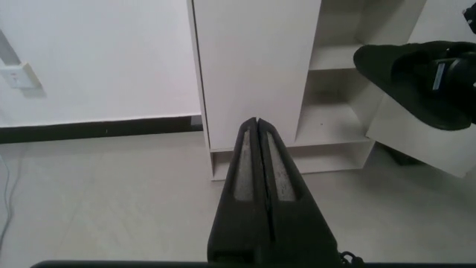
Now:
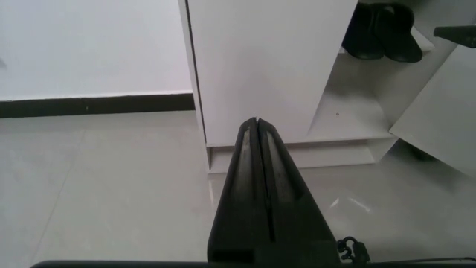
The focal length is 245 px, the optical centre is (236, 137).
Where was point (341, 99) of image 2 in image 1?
[323, 112]
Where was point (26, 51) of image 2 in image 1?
[63, 83]
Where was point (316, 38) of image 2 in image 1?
[291, 56]
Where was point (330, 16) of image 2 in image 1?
[299, 39]
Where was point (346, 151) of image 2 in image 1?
[333, 158]
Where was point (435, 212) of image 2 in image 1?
[416, 207]
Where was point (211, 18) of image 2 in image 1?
[214, 44]
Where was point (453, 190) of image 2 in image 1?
[431, 188]
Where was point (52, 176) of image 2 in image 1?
[75, 187]
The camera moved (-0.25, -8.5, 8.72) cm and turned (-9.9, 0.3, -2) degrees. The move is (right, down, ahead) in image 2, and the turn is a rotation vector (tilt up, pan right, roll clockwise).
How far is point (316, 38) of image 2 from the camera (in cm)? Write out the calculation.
Match in image 1: (291, 56)
Lens distortion: small
Corrected for the turn = (291, 56) rotated by (9.9, -0.3, 2) degrees = (298, 8)
Shift in y = 8 − 38 = -30 px
Pixels from centre = 8 − 137 = -129 px
Depth = (focal length × move down − pixels from centre × move ahead) / shift = (245 × (-8.5) − (-129) × 8.72) / (-30) = (-2082.5 − (-1124.88)) / (-30) = -957.62 / (-30) = 31.9 cm
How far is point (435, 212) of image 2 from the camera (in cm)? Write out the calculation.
Match in image 1: (416, 207)
Lens distortion: small
Corrected for the turn = (416, 207) rotated by (9.9, -0.3, 2) degrees = (406, 169)
Shift in y = 169 − 212 = -43 px
Pixels from centre = 169 − 137 = 32 px
Depth = (focal length × move down − pixels from centre × move ahead) / shift = (245 × (-8.5) − 32 × 8.72) / (-43) = (-2082.5 − 279.04) / (-43) = -2361.54 / (-43) = 54.9 cm
